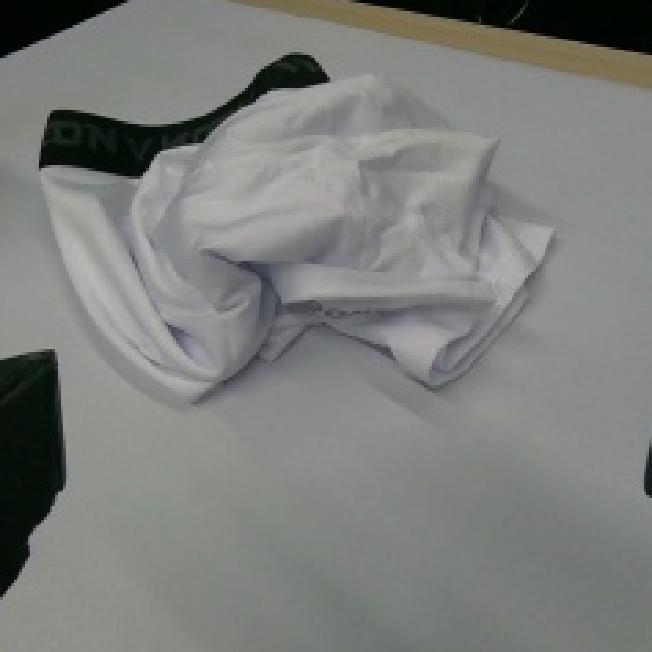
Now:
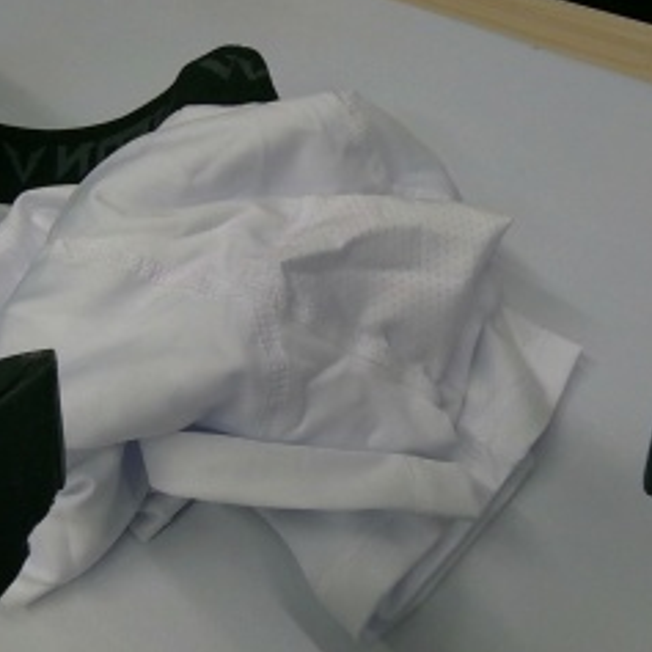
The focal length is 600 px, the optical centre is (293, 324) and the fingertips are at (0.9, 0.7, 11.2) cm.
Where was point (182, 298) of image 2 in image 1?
[298, 184]
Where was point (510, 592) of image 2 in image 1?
[522, 363]
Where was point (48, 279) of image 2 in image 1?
[204, 183]
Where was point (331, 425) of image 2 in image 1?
[396, 261]
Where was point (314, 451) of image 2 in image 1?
[387, 276]
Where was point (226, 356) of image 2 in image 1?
[332, 210]
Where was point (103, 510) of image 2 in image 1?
[253, 321]
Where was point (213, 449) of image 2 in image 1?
[324, 271]
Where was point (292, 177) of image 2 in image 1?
[350, 126]
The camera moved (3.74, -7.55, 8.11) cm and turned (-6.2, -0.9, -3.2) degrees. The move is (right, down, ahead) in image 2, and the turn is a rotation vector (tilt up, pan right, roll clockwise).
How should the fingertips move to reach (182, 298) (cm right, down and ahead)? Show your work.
Match in image 1: (298, 184)
Lens distortion: small
Corrected for the turn = (298, 184) rotated by (6.2, 0.9, 3.2) degrees = (318, 114)
Shift in y = 114 - 298 = -184 px
Pixels from centre = 114 - 324 = -210 px
Depth = (focal length * move down - pixels from centre * move ahead) / shift = (600 * (-7.55) - (-210) * 8.11) / (-184) = (-4530 - (-1703.1)) / (-184) = -2826.9 / (-184) = 15.4 cm
Right of the camera = (x - centre x) * depth / focal length = (182 - 293) * 15.4 / 600 = -2.8 cm
Down from the camera = (y - centre y) * depth / focal length = (298 - 324) * 15.4 / 600 = -0.7 cm
From the fingertips = (right, down, depth) - fingertips = (-2.8, -0.7, 15.4) - (0.9, 0.7, 11.2) = (-3.7, -1.4, 4.2) cm
Between the fingers? no
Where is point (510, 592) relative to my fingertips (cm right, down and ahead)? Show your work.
Match in image 1: (522, 363)
Lens distortion: small
Corrected for the turn = (522, 363) rotated by (6.2, 0.9, 3.2) degrees = (532, 311)
Shift in y = 311 - 592 = -281 px
Pixels from centre = 311 - 324 = -13 px
Depth = (focal length * move down - pixels from centre * move ahead) / shift = (600 * (-7.55) - (-13) * 8.11) / (-281) = (-4530 - (-105.43)) / (-281) = -4424.57 / (-281) = 15.7 cm
Right of the camera = (x - centre x) * depth / focal length = (510 - 293) * 15.7 / 600 = 5.7 cm
Down from the camera = (y - centre y) * depth / focal length = (592 - 324) * 15.7 / 600 = 7.0 cm
From the fingertips = (right, down, depth) - fingertips = (5.7, 7.0, 15.7) - (0.9, 0.7, 11.2) = (4.8, 6.3, 4.5) cm
Between the fingers? no
